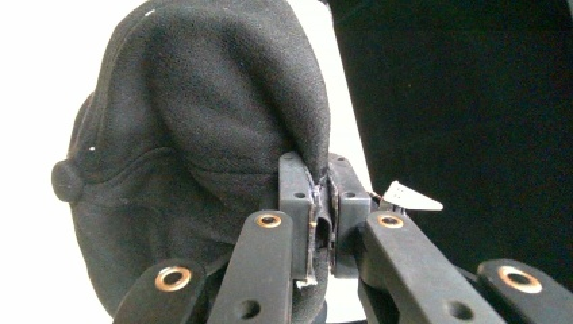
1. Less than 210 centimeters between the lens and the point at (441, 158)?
yes
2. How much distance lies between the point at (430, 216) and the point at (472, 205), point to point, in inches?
roughly 6.6 inches
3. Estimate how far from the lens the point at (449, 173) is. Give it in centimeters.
roughly 115.4 centimeters
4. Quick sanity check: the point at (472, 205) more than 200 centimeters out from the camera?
no
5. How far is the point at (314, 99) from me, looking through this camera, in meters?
roughly 0.101 meters
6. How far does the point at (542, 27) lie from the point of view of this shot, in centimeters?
roughly 91.1 centimeters
